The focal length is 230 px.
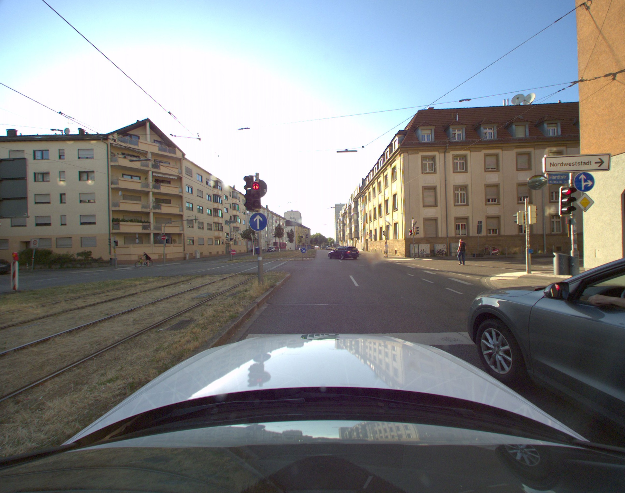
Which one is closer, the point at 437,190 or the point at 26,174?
the point at 26,174

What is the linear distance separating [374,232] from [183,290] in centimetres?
3367

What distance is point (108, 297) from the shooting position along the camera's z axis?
24.2 feet

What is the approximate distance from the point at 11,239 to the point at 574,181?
51.4 meters

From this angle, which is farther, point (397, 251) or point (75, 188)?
point (75, 188)

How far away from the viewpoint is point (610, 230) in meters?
7.68

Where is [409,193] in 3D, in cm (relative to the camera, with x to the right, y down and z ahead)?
(986, -548, 2497)

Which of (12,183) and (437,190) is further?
(437,190)

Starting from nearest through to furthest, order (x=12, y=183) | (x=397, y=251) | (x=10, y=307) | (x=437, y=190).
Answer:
(x=10, y=307) → (x=12, y=183) → (x=437, y=190) → (x=397, y=251)

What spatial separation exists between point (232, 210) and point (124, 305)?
5216cm

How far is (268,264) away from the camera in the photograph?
1959 cm

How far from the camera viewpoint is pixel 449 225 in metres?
24.8

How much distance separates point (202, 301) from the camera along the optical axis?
6.42m

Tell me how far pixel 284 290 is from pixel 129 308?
4141 mm

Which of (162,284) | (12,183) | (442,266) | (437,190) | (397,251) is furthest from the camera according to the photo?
(397,251)

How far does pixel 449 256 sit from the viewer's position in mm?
23230

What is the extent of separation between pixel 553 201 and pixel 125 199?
5060 cm

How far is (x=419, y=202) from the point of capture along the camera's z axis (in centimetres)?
2490

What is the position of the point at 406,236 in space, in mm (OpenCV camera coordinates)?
(9583, -917, 25059)

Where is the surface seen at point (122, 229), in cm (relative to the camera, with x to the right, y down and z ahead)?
(-2416, -190, 2906)

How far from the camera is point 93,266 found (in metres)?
26.0

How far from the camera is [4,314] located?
553 centimetres

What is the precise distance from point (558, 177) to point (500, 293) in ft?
24.6
